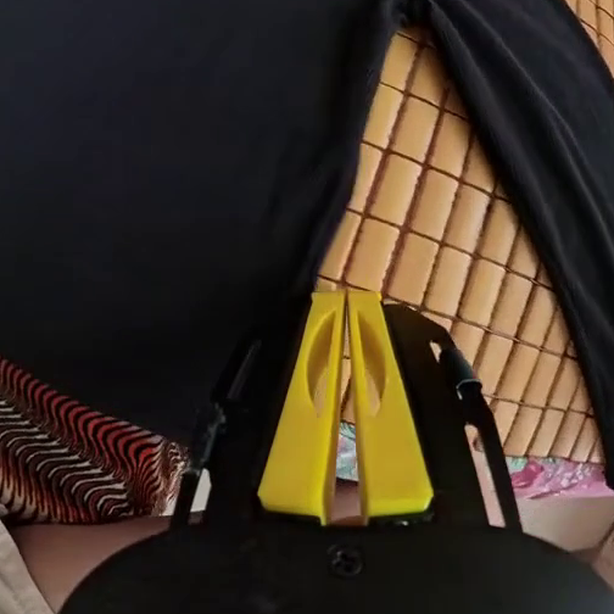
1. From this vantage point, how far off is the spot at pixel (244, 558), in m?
The depth is 0.047 m.
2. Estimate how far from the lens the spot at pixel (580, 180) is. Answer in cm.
Depth: 17.5 cm.
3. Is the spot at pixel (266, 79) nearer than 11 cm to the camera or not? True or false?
False.
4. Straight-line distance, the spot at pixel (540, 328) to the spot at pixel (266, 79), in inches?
They're about 9.5 in apart.
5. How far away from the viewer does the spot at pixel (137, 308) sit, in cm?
20.4 cm or so.
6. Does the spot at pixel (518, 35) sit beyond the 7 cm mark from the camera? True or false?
True.
